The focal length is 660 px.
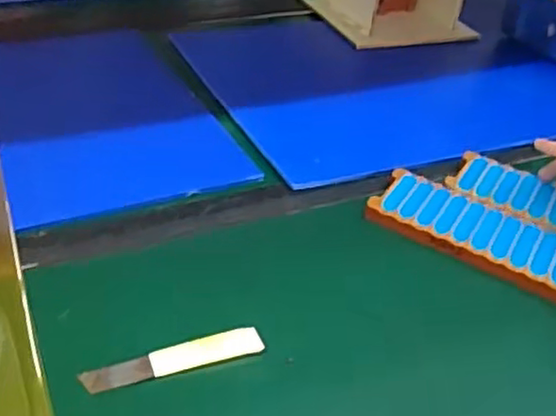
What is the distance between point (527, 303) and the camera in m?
0.557

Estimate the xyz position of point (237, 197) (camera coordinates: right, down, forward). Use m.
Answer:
(-0.038, -0.010, 0.598)

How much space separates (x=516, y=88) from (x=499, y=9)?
0.129 m

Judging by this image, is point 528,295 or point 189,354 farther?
point 528,295

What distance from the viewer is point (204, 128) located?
27.29 inches

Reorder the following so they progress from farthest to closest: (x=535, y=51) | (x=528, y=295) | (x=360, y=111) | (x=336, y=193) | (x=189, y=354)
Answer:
(x=360, y=111)
(x=535, y=51)
(x=336, y=193)
(x=528, y=295)
(x=189, y=354)

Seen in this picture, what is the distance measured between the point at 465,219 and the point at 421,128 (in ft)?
1.531

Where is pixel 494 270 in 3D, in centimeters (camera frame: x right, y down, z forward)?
(17.4, 5.0, 55.9)

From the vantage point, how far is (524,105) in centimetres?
95.3

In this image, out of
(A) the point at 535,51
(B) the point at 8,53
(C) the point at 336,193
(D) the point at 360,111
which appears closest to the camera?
(C) the point at 336,193

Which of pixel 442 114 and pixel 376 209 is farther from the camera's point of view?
pixel 442 114

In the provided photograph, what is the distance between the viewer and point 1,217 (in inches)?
14.55

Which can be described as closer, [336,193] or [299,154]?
[336,193]

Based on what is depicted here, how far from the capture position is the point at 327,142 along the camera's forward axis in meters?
1.074

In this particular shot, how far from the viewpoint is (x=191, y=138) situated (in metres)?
0.675

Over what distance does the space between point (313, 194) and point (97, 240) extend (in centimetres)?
20.4

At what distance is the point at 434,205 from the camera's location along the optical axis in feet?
1.969

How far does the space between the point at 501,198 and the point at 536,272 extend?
0.099 meters

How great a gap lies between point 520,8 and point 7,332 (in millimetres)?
882

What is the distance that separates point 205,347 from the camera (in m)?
0.448

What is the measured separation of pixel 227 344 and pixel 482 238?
0.249 metres

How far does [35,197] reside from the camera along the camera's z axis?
0.581 m

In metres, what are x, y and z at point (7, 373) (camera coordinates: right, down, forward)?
(-0.131, 0.080, 0.309)
